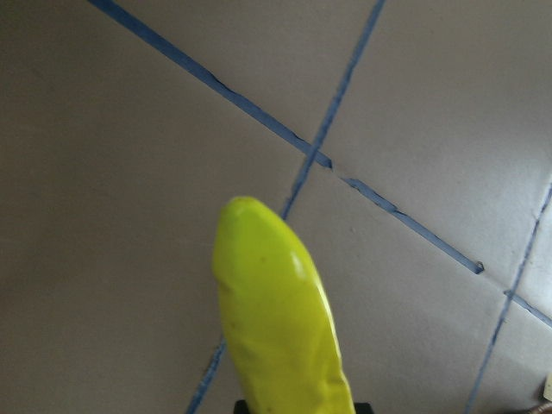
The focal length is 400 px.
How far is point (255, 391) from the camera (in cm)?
14.3
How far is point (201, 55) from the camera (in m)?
0.296
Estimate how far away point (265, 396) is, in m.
0.141
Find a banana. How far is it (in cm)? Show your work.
Location: (279, 329)
Edges: (222, 323), (326, 297)
Apparent span = sqrt((326 - 222)**2 + (323 - 297)**2) = 107 px
True span ~ 4.1 cm
Depth = focal length * true span / apparent span = 400 * 4.1 / 107 = 15.3 cm
